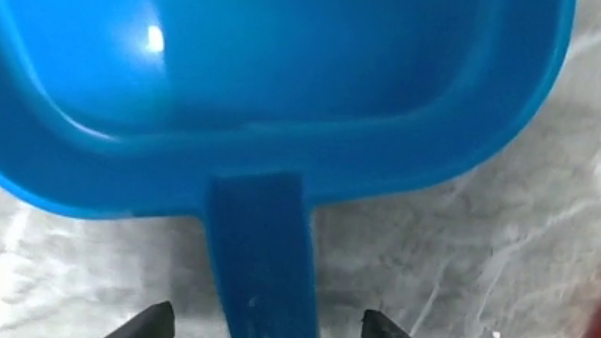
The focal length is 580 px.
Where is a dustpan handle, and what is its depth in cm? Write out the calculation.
Pixel: (267, 286)
Opposite edges: (227, 326), (317, 319)
Span in the image = √((317 - 227)² + (326 - 319)²) = 90 px
Physical span ≈ 2.0 cm
Depth = focal length × physical span / span in the image = 580 × 2.0 / 90 = 12.9 cm
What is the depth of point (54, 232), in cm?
14.8
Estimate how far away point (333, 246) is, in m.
0.147
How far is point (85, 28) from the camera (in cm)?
12.0
